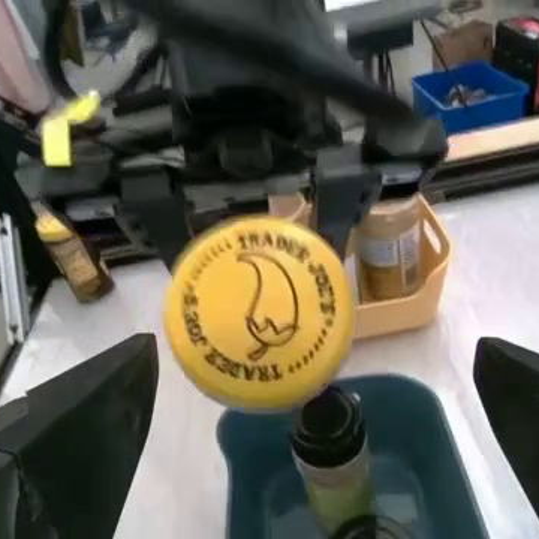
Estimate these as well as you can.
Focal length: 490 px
what sideways move puts the gripper in line with the yellow-lidded jar at [259, 306], in millimeters? No need to be exact. Return JSON. Use signs: + is right.
Answer: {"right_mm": -14}
How far forward is the yellow-lidded jar at [259, 306], measured from the fingertips along where the gripper points, in millimeters? No need to be exact. Return JSON.
Answer: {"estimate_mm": 18}
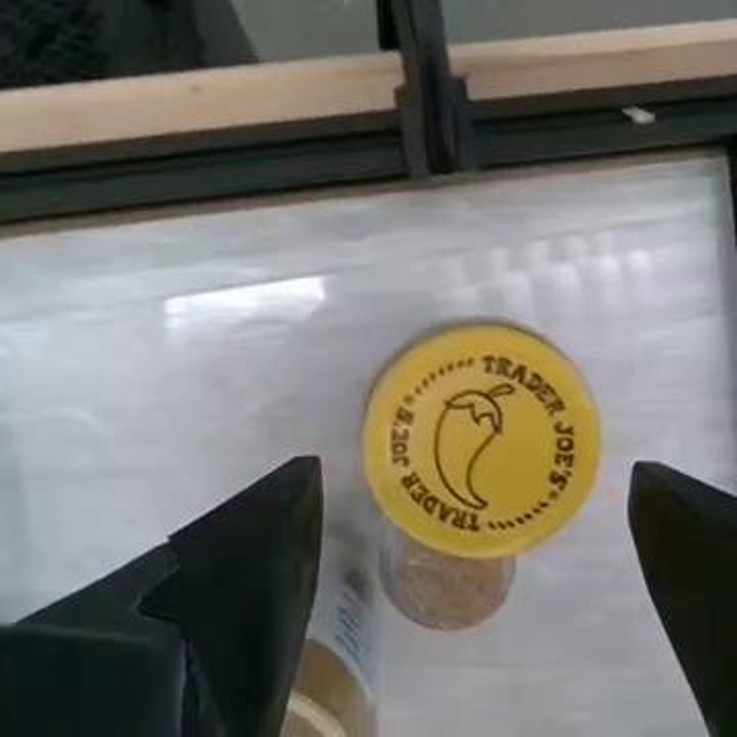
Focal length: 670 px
How far forward is the lid at [480, 416], measured from the fingertips along where the gripper points, in millimeters? No need to be exact. Return JSON.
Answer: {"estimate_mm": 26}
